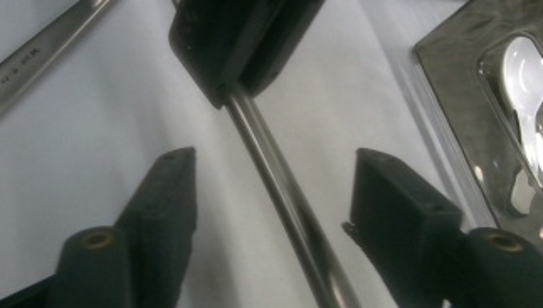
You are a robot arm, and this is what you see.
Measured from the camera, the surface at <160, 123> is 6 inches away.
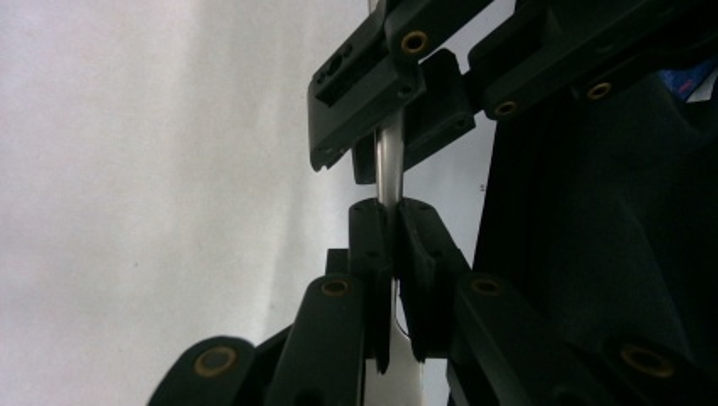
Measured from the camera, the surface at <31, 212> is 5 inches away.
